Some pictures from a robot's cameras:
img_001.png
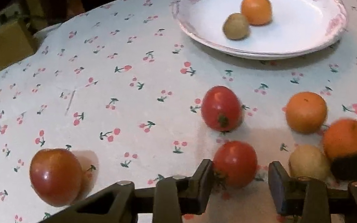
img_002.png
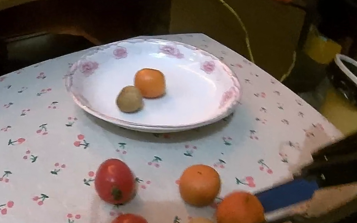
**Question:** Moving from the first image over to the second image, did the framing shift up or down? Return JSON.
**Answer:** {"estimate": "up"}

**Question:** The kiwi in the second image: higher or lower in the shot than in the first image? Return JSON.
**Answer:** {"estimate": "lower"}

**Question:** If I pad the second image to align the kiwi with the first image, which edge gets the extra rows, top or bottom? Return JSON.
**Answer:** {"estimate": "bottom"}

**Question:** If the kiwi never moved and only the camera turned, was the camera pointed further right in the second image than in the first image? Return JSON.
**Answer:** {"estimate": "yes"}

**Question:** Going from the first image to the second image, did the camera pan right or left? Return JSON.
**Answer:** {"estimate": "right"}

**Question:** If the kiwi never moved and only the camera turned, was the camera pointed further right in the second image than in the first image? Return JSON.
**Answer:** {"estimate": "yes"}

